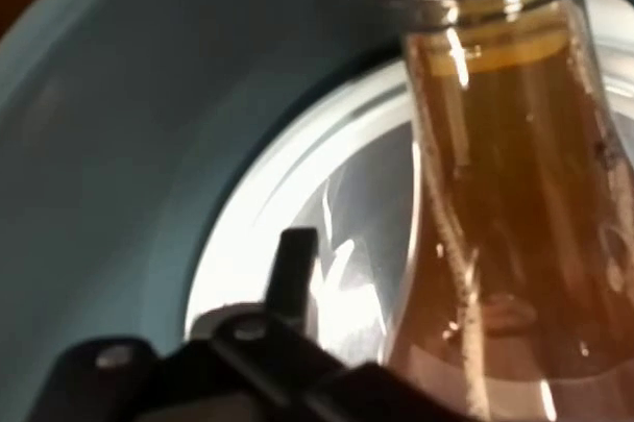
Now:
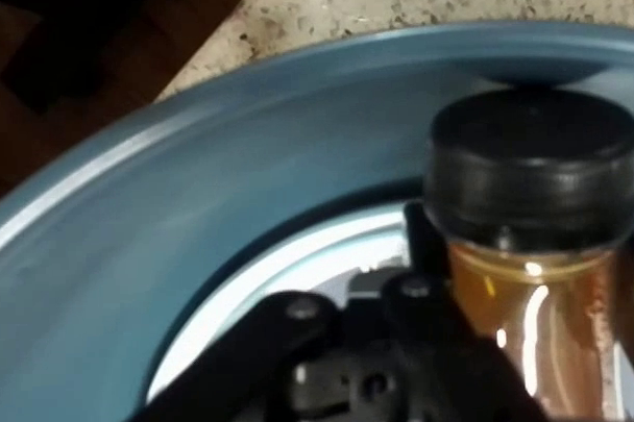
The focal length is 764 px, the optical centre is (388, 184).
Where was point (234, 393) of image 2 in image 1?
on the gripper
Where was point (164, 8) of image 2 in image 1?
out of view
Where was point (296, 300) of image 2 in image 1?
on the gripper
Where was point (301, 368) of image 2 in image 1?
on the gripper
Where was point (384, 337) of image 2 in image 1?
on the gripper
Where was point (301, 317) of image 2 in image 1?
on the gripper
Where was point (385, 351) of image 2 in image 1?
on the gripper
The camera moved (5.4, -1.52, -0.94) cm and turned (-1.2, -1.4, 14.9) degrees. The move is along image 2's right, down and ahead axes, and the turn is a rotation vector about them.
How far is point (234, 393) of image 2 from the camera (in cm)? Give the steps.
Same point in image 1: it moves with the camera, so can't triangulate
Depth: about 10.0 cm
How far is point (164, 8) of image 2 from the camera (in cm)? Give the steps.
Same point in image 1: out of view, so can't triangulate
Depth: about 109.0 cm
